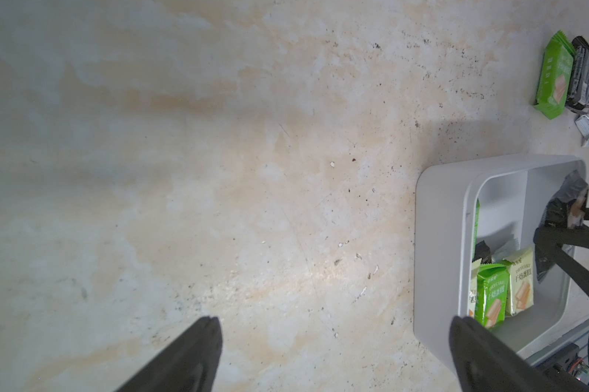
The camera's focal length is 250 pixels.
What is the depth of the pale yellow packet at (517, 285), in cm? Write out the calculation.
True size ≈ 6.8 cm
Opposite edges: (516, 252), (518, 312)
Apparent size = sqrt((518 - 516)^2 + (312 - 252)^2) = 60 px
Depth = focal length * true size / apparent size = 250 * 6.8 / 60 = 28.3 cm
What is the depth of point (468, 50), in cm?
24.1
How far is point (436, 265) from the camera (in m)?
0.224
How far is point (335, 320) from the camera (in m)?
0.219
